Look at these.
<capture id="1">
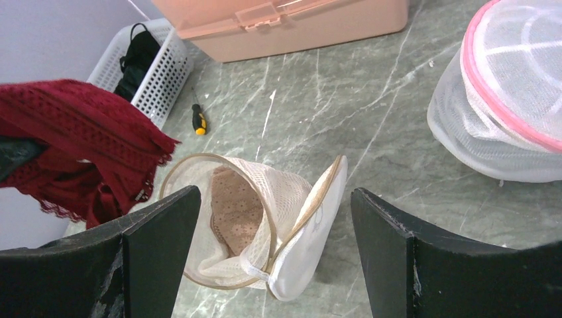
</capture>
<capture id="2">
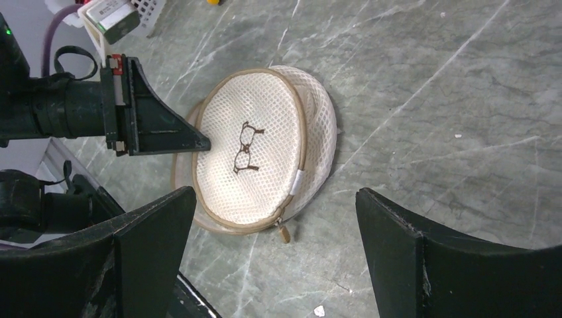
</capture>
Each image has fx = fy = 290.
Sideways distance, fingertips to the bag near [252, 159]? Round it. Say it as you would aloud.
Left by one inch
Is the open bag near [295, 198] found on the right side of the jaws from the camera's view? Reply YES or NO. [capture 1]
YES
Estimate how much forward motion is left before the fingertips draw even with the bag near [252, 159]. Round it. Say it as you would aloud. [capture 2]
Four inches
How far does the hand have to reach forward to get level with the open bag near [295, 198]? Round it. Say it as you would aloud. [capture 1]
Three inches
